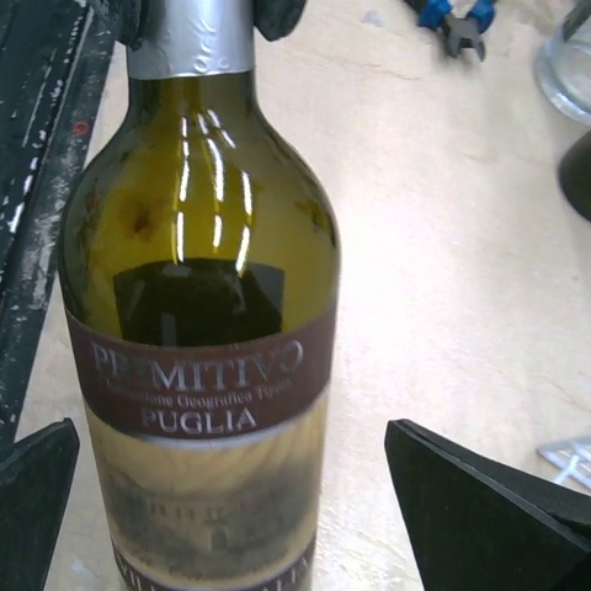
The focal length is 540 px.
> In a list sorted by increasing x-coordinate, would an object exactly at the image centre come after or before the wine bottle located at (198, 245)?
after
> The wine bottle located at (198, 245) would vanish from the frame earliest under a pan in which direction, left or right?
right
